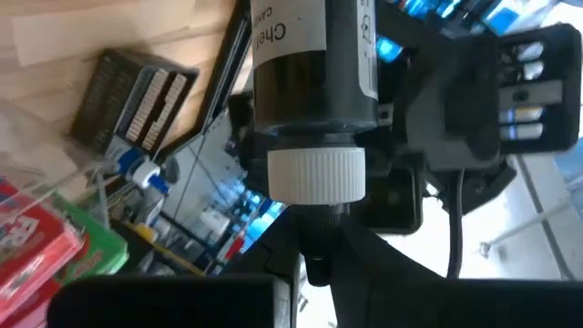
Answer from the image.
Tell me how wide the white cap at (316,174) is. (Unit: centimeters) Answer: 1.6
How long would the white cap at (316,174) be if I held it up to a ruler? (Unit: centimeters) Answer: 2.9
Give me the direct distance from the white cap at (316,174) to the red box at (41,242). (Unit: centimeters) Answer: 20.9
